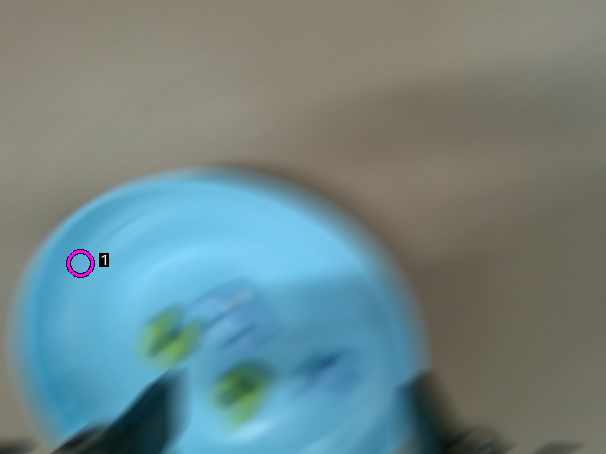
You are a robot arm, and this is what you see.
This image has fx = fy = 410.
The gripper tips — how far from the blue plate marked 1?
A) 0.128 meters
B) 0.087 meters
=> A
